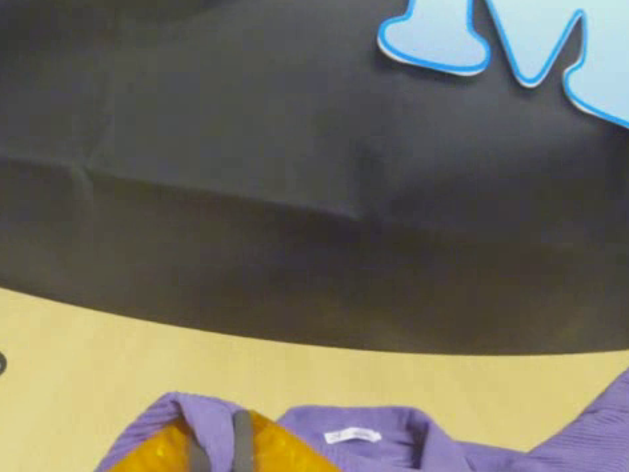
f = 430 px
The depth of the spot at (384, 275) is 48.9 cm.
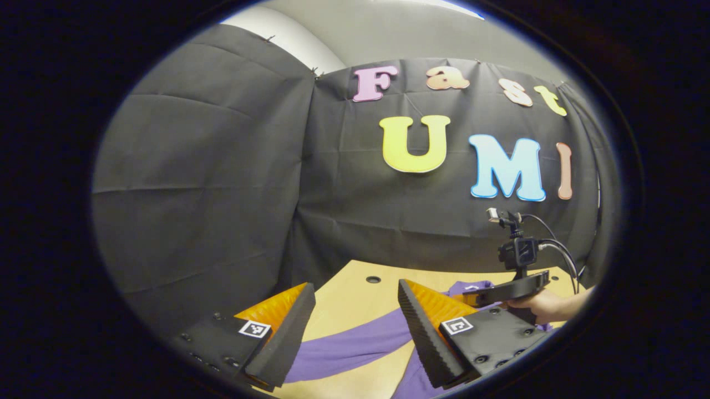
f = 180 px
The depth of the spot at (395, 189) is 81.7 cm.
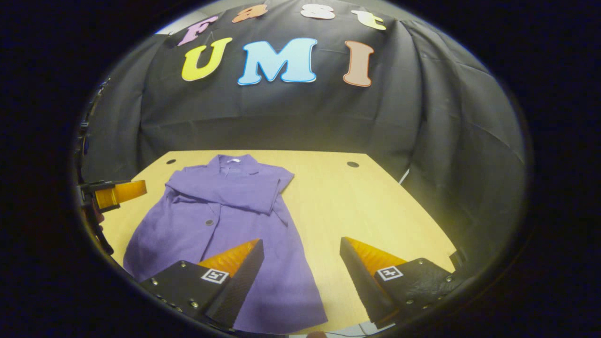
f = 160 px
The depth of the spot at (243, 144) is 69.7 cm.
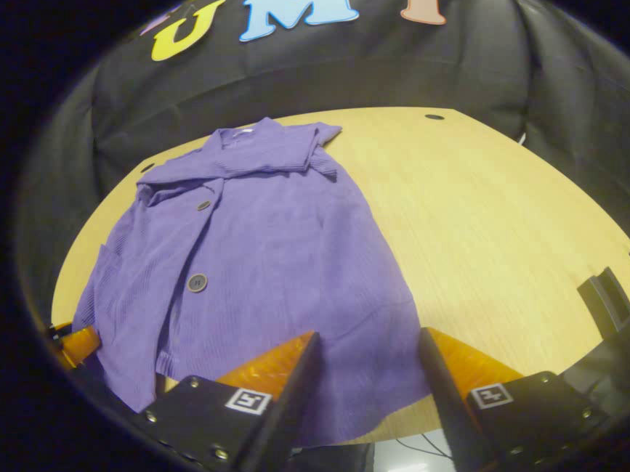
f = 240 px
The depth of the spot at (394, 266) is 16.4 cm.
